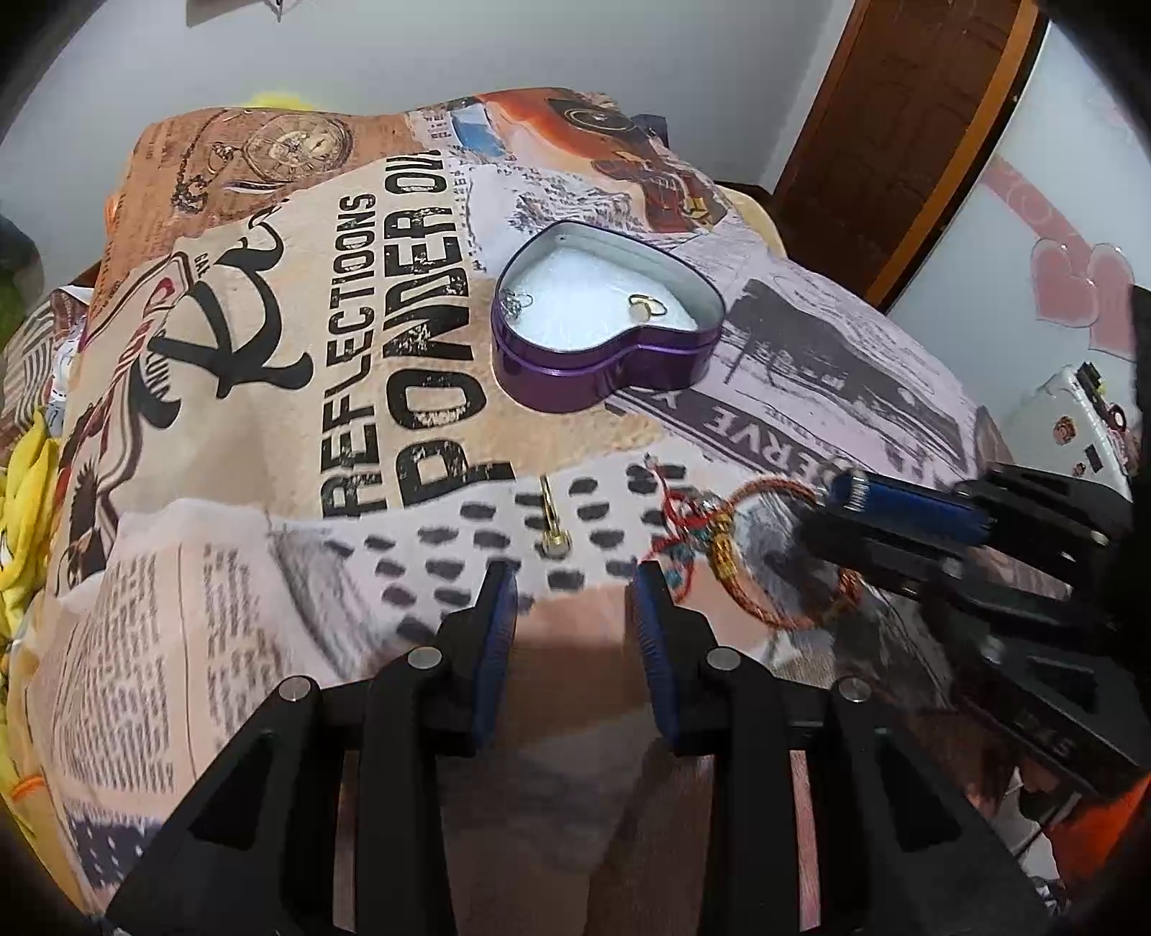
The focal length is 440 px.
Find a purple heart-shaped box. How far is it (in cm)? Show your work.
Pixel: (653, 356)
Edges: (495, 297), (707, 360)
Span in the image = √((707 - 495)² + (360 - 297)²) = 221 px
True span ≈ 9.4 cm
Depth = focal length × true span / span in the image = 440 × 9.4 / 221 = 18.7 cm
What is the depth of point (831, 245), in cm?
155.5
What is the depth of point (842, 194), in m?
1.394
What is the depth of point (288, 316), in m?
0.173
